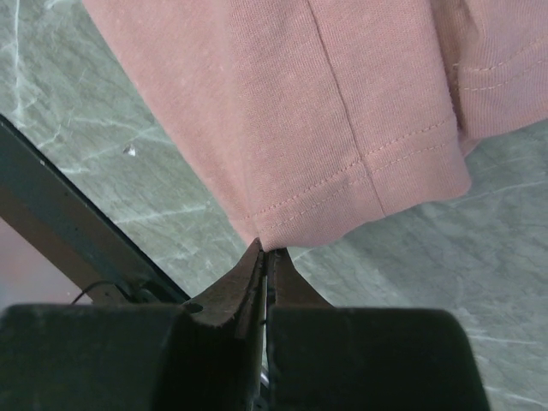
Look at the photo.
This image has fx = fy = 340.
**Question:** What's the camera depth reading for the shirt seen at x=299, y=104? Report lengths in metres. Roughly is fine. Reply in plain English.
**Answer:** The camera is 0.11 m from the shirt seen at x=299, y=104.

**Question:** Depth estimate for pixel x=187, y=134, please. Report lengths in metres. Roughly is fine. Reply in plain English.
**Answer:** The depth is 0.14 m.

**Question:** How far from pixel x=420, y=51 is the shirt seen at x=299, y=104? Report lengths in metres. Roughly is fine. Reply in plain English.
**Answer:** Around 0.04 m, point to point.

